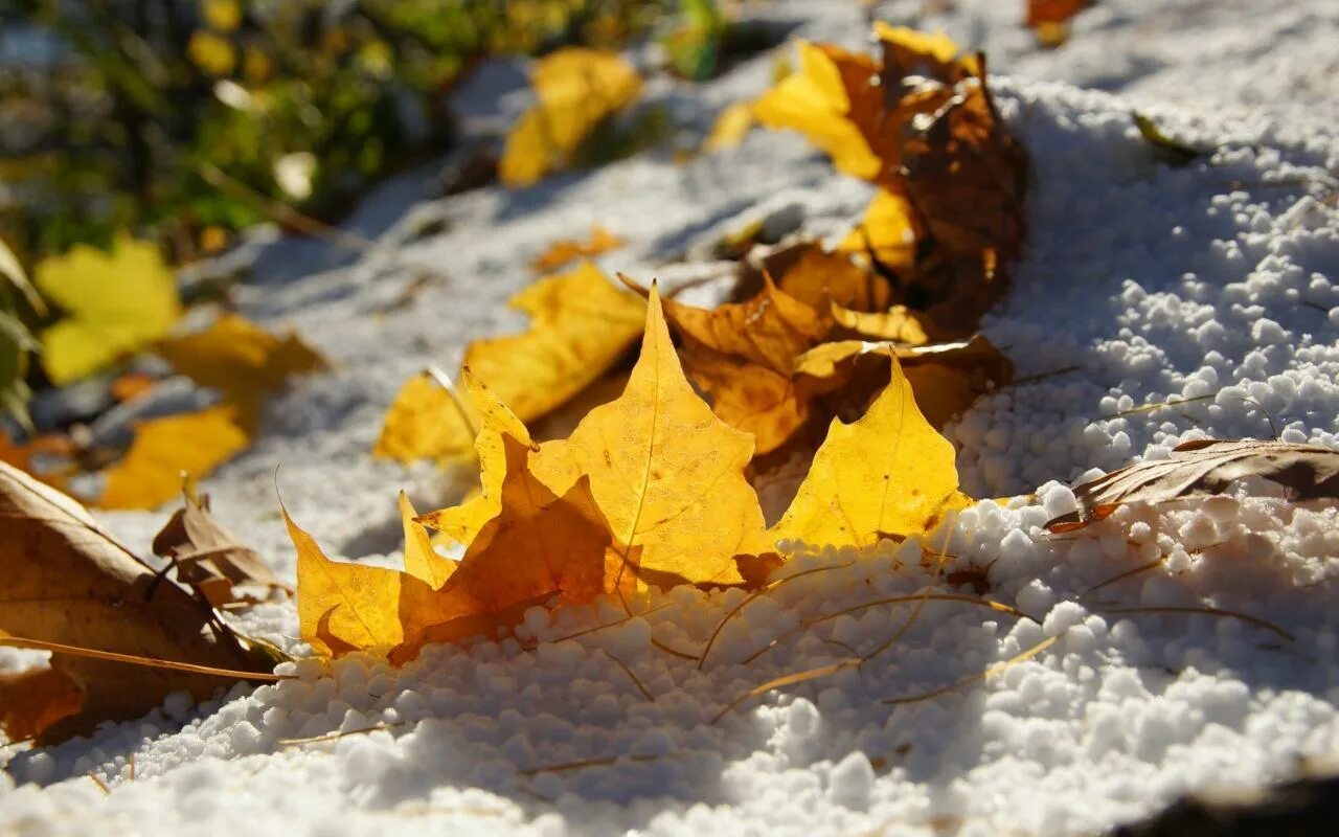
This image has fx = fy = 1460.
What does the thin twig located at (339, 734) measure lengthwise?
27 mm

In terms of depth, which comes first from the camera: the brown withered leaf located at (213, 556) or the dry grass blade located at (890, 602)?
the dry grass blade

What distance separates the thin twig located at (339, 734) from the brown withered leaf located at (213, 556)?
109 mm

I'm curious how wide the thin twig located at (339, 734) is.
1 mm

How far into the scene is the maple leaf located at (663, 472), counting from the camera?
321 mm

